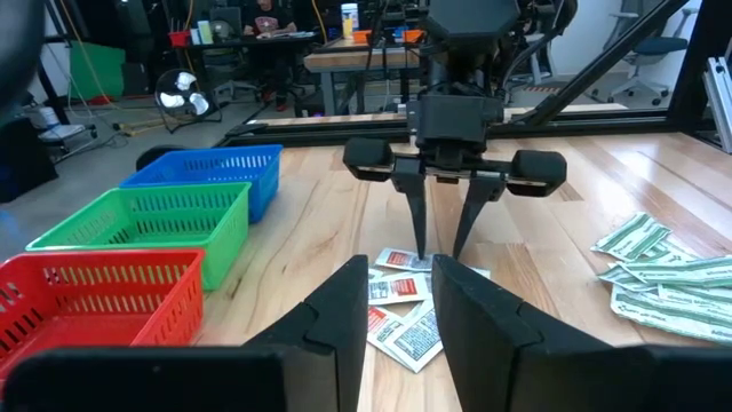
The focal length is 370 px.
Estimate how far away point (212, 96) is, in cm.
387.2
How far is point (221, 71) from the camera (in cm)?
411.7
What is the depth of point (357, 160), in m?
0.33
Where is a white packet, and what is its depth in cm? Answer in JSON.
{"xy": [413, 342], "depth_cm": 24.8}
